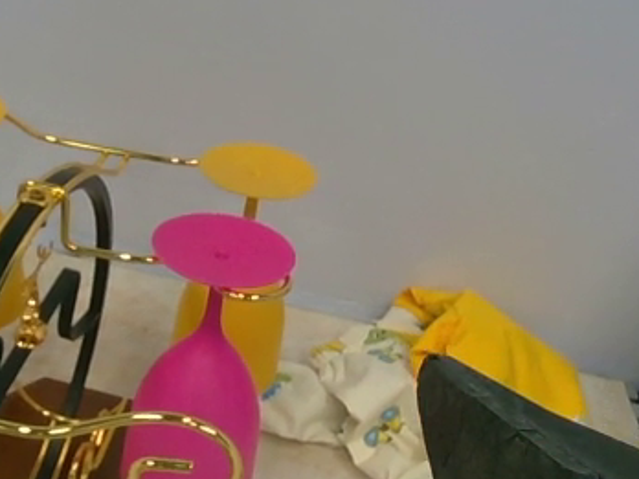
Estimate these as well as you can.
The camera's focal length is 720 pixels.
The depth of the spot at <44, 160> is 72.5 cm.
From the look of it, the spot at <278, 452> is 60.8 cm from the camera.
The spot at <243, 11> lies at roughly 63.0 cm from the camera.
